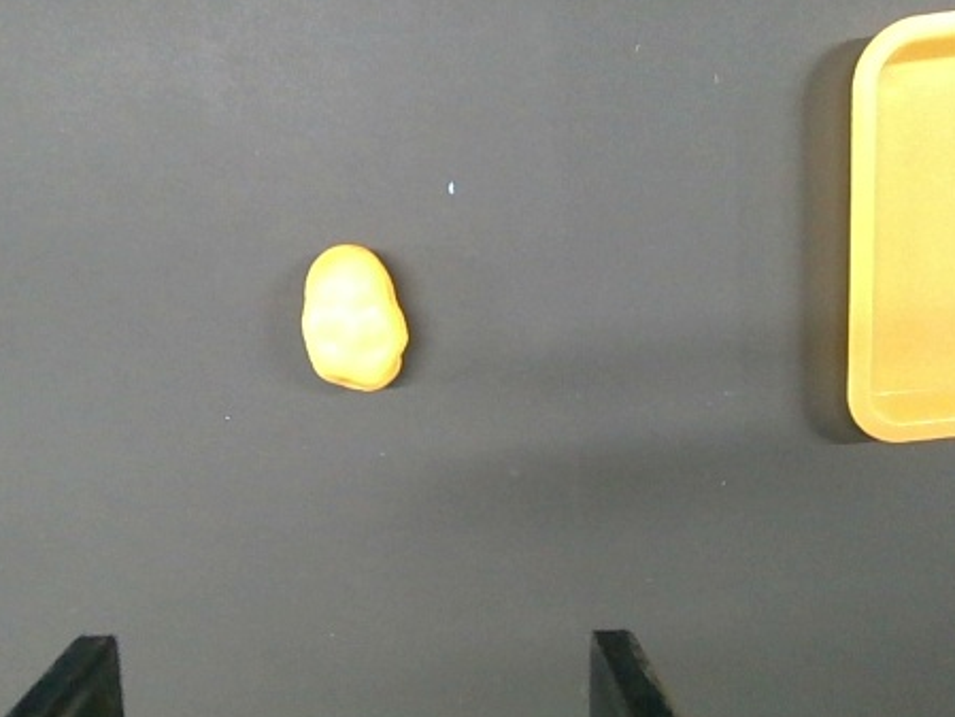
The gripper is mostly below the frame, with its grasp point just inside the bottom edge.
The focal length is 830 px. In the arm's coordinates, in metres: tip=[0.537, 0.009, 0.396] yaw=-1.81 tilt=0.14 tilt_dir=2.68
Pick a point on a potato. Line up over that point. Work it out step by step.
Potato: at (354, 315)
Spot straight below the gripper: (414, 335)
Error right in the image ≈ -0.035 m
Error up in the image ≈ 0.021 m
Image right, in the arm's axes = (cos(yaw), sin(yaw)) = (cos(-1.81), sin(-1.81)) = (-0.237, -0.972)
Image up, in the arm's axes = (-sin(yaw), cos(yaw)) = (0.972, -0.237)
Move = error right * image right + error up * image up = -0.035 * (-0.237, -0.972) + 0.021 * (0.972, -0.237) = (0.029, 0.029) m
New position = tip + move = (0.537, 0.009) + (0.029, 0.029) = (0.566, 0.038) m
Length of the move = sqrt(0.029^2 + 0.029^2) = 0.041 m
Lined up before moving (within 0.02 m)? 0.041 >= 0.02, so no
